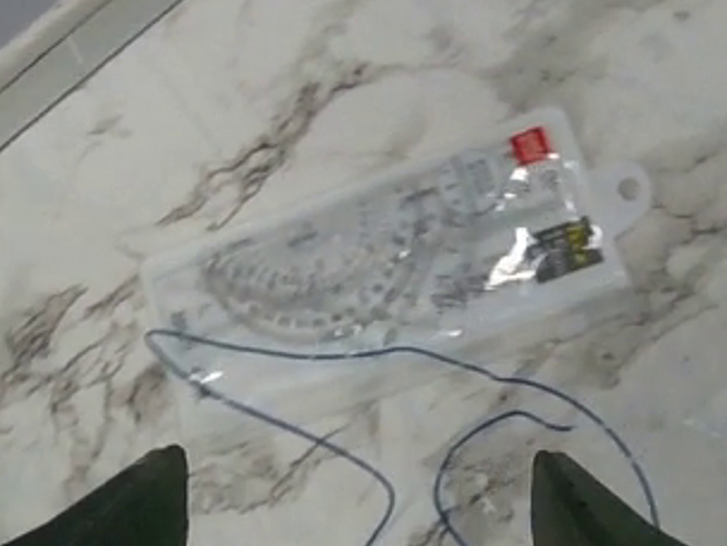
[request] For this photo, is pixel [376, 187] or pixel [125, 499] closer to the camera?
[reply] Pixel [125, 499]
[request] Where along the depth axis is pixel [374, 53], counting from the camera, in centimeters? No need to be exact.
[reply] Around 38 cm
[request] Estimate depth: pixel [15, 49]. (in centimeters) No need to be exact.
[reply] Around 42 cm
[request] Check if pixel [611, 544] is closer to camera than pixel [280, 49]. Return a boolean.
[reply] True
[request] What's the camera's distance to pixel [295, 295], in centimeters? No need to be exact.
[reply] Around 36 cm
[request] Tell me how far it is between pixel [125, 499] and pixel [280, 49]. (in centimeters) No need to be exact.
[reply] Around 29 cm
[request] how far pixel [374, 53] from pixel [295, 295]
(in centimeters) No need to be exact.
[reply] Around 10 cm
